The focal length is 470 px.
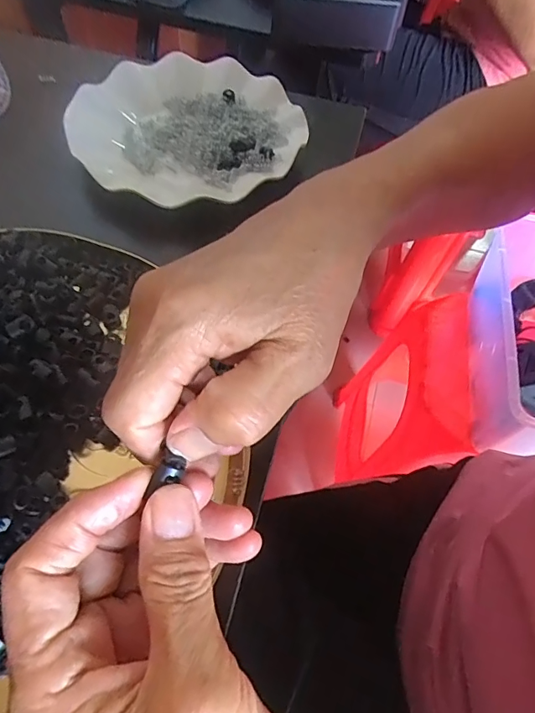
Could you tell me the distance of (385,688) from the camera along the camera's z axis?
33.8 cm

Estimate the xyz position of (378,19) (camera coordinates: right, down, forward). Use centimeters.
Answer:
(11.3, -34.2, 47.6)

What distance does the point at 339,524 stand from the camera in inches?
17.00

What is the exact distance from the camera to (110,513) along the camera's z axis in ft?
0.506

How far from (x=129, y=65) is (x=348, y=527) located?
1.495ft

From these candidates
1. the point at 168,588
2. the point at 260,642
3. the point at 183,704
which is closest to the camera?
the point at 183,704

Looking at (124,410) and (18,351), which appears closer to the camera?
(124,410)

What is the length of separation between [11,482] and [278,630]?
24.3 centimetres

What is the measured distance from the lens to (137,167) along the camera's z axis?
376 mm

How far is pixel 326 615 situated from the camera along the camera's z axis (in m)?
0.378

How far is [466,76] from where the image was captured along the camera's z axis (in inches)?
29.08

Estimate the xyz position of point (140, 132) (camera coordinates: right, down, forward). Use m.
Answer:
(-0.107, -0.189, 0.395)

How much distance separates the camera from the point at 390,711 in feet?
1.068

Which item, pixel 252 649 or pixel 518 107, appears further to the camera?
pixel 252 649

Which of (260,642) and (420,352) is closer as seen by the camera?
(260,642)

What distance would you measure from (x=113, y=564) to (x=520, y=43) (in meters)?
0.761

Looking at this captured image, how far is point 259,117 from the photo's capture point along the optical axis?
1.305 ft

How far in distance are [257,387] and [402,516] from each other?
0.332 meters

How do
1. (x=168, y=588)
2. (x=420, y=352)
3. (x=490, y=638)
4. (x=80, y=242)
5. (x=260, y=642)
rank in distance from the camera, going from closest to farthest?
(x=168, y=588) < (x=490, y=638) < (x=80, y=242) < (x=260, y=642) < (x=420, y=352)

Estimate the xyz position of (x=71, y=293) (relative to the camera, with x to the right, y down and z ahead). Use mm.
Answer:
(-126, -41, 303)

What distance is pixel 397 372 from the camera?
1007 millimetres

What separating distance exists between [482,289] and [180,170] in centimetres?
46.3

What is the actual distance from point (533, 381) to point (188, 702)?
21.73 inches
